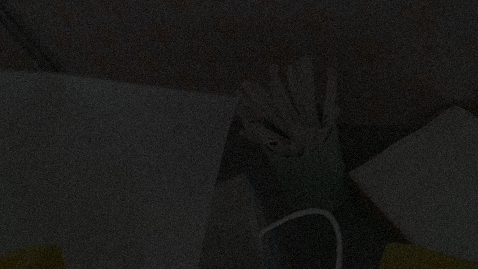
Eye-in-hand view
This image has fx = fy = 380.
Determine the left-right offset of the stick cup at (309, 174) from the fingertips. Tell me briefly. Looks like 119 millimetres right.
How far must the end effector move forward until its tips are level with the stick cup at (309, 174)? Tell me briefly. Roughly 358 millimetres ahead of the tips.
